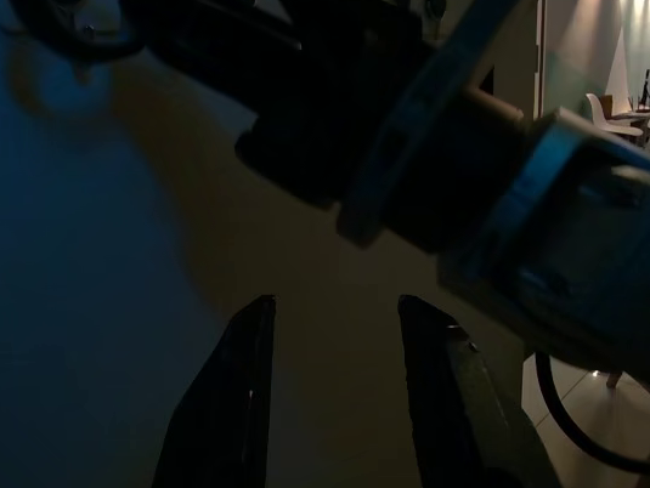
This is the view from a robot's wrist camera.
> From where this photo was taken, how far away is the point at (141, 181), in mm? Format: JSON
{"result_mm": 204}
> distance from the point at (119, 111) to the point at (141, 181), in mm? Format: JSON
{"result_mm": 30}
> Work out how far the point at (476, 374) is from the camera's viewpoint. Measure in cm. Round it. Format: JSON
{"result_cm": 8}
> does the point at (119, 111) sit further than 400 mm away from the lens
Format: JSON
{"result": false}
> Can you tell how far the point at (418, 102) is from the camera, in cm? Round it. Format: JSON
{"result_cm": 11}
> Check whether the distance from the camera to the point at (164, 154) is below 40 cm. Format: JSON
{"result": true}
